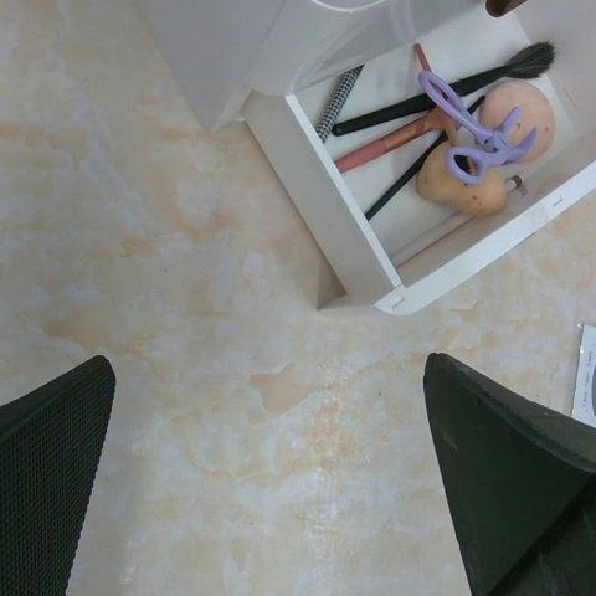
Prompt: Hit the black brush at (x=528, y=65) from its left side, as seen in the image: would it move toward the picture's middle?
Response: No.

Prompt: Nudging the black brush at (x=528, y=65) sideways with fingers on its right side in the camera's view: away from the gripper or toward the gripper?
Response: Toward the gripper.

